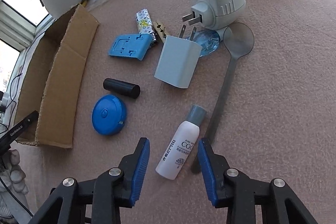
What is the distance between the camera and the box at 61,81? 18.7 cm
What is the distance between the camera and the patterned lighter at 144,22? 21.2 cm
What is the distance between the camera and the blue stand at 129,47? 19.9 cm
